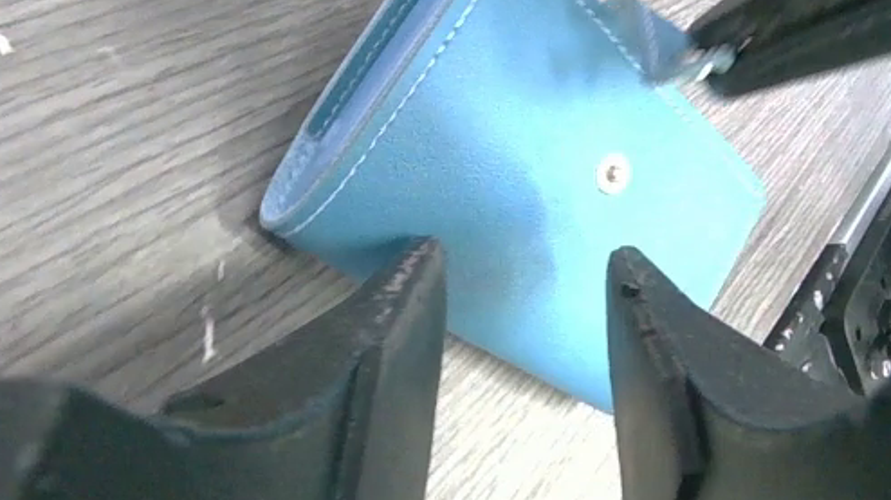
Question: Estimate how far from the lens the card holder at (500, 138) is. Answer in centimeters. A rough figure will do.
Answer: About 15cm

